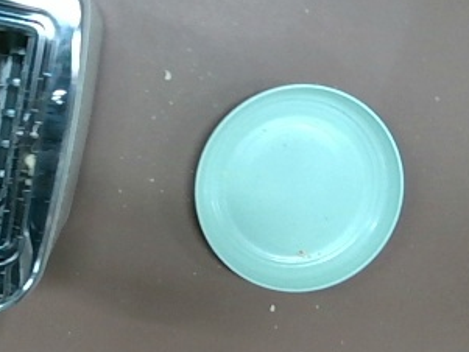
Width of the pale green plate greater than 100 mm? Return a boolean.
True

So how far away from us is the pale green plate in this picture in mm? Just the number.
580

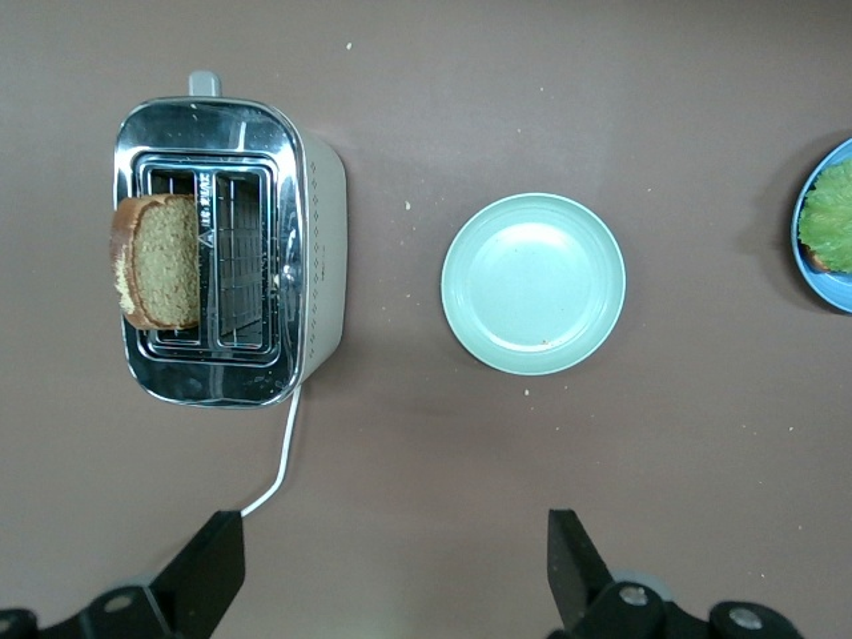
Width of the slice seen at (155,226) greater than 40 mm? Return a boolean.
True

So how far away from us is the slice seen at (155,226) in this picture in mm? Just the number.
380

